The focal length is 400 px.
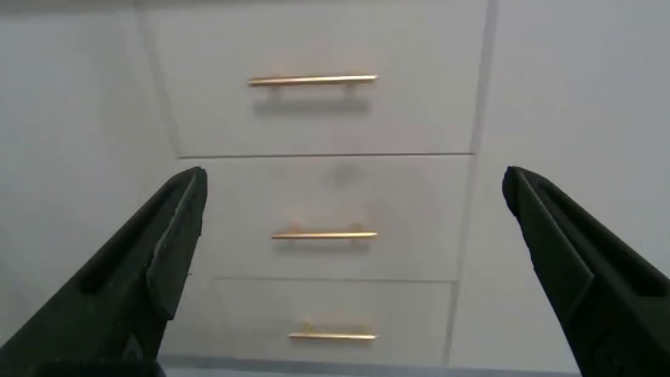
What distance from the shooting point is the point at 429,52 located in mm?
438

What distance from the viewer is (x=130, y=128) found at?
0.518m

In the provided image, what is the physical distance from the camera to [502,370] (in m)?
0.757

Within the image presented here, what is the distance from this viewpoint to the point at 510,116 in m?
0.472

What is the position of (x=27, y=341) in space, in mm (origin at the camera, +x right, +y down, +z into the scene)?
(-53, 26, 67)

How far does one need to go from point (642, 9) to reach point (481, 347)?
0.548 m

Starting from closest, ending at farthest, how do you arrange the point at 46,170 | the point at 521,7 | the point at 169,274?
1. the point at 169,274
2. the point at 521,7
3. the point at 46,170

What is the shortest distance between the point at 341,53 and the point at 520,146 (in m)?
0.248

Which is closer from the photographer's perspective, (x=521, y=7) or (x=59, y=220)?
(x=521, y=7)

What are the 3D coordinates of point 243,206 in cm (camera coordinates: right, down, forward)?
(-13.2, 2.5, 56.9)

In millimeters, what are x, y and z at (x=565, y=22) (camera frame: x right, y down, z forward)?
(241, -174, 412)

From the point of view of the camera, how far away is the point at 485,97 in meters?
0.461

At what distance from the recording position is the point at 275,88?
47.4 cm

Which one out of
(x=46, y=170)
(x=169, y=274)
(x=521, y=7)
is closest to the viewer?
(x=169, y=274)

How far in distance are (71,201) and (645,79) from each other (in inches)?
30.58

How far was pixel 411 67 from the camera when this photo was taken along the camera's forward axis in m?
0.448

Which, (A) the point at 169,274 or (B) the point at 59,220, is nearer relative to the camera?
(A) the point at 169,274

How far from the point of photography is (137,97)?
0.493 m

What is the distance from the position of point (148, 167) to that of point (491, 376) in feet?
2.372

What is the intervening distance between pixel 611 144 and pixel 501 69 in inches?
6.80

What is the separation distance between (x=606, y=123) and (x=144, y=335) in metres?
0.538

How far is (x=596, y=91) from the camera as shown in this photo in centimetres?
44.8

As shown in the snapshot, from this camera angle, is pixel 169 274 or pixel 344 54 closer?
pixel 169 274
